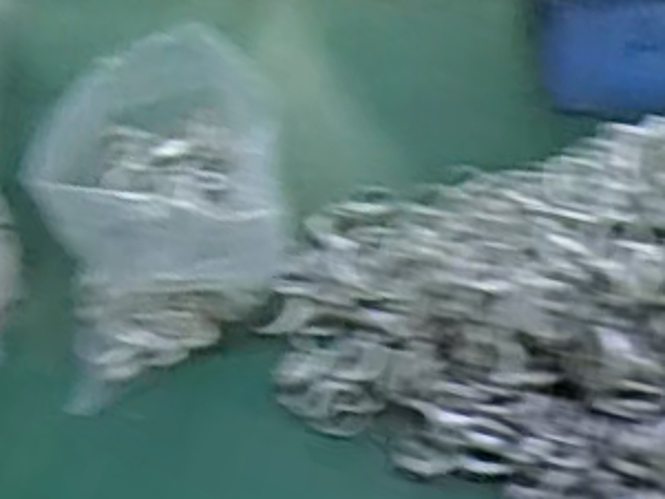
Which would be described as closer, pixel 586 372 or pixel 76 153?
pixel 586 372

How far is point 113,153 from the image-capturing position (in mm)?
487

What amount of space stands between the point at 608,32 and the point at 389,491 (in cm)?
24.0

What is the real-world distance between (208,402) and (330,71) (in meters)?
0.272

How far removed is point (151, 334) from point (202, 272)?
0.031 meters

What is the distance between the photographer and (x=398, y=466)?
1.421 feet

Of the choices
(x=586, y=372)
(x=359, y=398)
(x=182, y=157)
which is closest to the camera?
(x=586, y=372)

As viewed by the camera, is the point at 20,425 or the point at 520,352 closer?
the point at 520,352

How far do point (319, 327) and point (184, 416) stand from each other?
61mm

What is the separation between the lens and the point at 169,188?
47.5 centimetres

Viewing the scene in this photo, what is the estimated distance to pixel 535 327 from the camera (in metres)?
0.411

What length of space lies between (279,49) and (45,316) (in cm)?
24.7

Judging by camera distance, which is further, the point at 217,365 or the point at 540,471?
the point at 217,365

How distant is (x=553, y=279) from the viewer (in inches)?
16.12

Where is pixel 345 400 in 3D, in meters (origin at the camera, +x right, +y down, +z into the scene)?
(0.005, 0.054, 0.449)

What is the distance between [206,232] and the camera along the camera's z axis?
0.458 metres

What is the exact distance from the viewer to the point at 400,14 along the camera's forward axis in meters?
0.725

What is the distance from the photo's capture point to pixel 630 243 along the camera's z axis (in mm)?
408

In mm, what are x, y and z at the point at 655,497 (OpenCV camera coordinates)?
(101, 78, 393)

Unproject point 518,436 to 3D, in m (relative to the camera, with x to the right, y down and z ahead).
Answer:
(0.062, 0.062, 0.421)

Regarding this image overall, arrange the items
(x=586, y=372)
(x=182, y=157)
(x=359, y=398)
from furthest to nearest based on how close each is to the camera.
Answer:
(x=182, y=157)
(x=359, y=398)
(x=586, y=372)

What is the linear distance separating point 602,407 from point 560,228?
0.199 ft

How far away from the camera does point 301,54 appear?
27.08 inches
